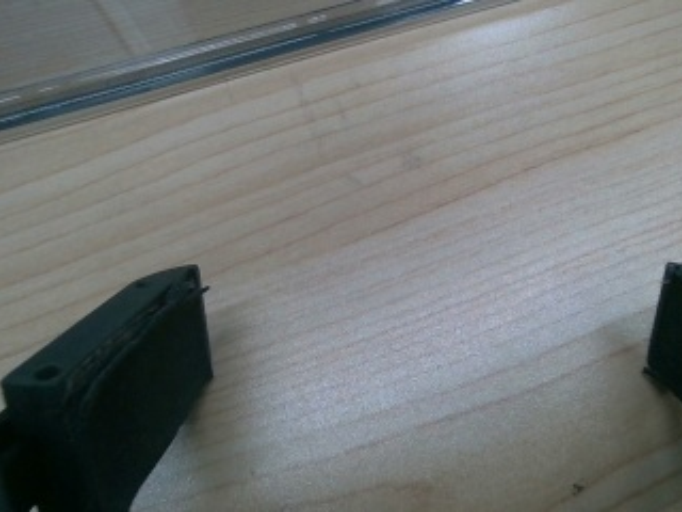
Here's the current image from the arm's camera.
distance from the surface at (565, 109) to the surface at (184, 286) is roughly 11 cm
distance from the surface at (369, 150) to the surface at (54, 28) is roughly 11 cm
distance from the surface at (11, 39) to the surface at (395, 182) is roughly 13 cm
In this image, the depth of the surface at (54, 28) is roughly 15 cm.
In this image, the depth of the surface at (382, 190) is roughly 12 cm.
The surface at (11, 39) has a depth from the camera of 15 cm.
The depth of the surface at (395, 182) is 12 cm.
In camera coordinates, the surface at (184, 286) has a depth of 8 cm.
